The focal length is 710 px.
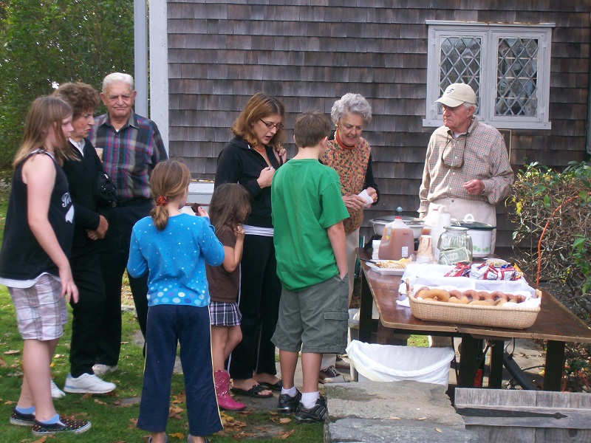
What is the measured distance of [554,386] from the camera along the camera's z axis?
2992mm

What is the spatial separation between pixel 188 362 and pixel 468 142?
8.22 feet

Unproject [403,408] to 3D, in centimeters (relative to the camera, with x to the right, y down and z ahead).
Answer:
(40, 70, 265)

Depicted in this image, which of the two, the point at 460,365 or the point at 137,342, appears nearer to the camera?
the point at 460,365

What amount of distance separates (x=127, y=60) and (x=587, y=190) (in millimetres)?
12067

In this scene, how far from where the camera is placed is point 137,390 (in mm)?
4340

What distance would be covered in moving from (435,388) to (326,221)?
1065 millimetres

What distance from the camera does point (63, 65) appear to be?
46.9 feet

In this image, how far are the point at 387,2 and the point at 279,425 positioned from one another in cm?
480

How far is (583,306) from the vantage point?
12.9ft

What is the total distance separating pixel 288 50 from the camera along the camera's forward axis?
7223 millimetres

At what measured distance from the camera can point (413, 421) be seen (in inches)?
100

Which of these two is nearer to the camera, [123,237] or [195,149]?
[123,237]

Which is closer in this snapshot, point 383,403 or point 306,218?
point 383,403

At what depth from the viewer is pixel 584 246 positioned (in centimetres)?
367

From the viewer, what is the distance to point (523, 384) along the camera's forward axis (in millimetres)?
3611

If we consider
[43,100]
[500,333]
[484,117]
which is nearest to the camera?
[500,333]

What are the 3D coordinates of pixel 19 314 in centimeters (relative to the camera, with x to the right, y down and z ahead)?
(-131, 44, 336)

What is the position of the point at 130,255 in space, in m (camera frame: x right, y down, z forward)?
(-0.76, 0.16, 3.26)

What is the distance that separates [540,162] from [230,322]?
14.7 ft

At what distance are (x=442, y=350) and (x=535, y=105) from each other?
4.79 meters

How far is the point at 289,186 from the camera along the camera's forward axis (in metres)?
3.66

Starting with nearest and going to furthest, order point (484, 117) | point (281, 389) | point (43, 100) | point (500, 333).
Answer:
point (500, 333)
point (43, 100)
point (281, 389)
point (484, 117)
